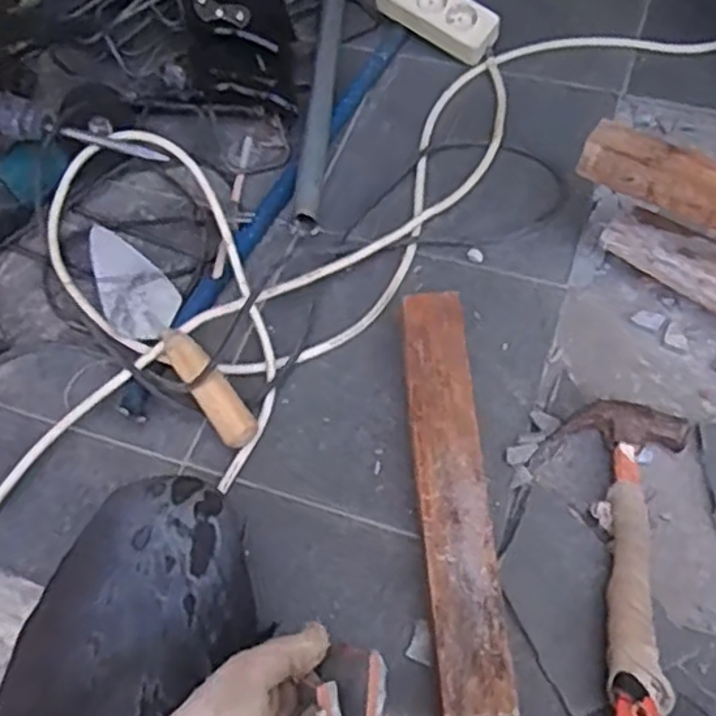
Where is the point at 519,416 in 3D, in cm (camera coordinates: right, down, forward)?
(15.1, 5.5, 73.9)

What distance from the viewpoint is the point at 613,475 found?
0.691 meters

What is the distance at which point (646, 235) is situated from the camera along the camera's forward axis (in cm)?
77.4

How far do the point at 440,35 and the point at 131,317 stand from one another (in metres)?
0.503

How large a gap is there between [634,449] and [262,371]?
0.353 metres

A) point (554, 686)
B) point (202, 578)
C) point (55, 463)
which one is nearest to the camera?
point (202, 578)

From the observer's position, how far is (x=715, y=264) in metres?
0.749

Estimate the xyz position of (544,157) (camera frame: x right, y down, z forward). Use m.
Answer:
(0.209, -0.225, 0.882)

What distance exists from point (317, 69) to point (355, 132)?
0.292 feet

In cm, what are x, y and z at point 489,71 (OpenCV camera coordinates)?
(15.9, -34.5, 94.9)

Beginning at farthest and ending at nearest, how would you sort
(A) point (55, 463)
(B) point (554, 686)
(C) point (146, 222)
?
(C) point (146, 222) → (A) point (55, 463) → (B) point (554, 686)

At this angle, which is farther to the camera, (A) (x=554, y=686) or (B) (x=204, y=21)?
(B) (x=204, y=21)

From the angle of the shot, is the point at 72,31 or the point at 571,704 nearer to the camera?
the point at 571,704

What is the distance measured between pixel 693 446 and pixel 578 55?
51.3cm

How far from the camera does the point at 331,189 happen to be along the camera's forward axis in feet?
2.918

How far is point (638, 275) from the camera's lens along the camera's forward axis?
81.6 centimetres

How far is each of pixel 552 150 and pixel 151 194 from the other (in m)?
0.458

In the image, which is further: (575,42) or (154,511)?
(575,42)

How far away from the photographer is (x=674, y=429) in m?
0.708

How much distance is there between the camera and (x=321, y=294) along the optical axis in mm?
812

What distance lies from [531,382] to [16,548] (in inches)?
19.68

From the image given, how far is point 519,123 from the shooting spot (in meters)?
0.910

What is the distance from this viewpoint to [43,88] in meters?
1.014
